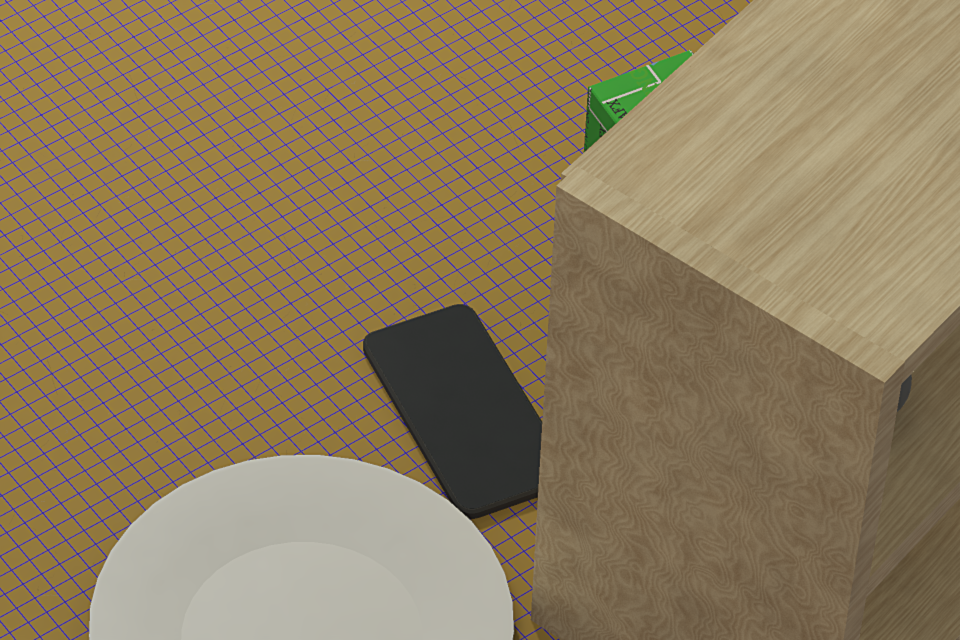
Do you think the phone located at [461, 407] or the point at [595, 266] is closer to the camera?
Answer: point at [595, 266]
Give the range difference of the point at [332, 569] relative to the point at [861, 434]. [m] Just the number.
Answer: 0.31
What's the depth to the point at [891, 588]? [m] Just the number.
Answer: 2.13
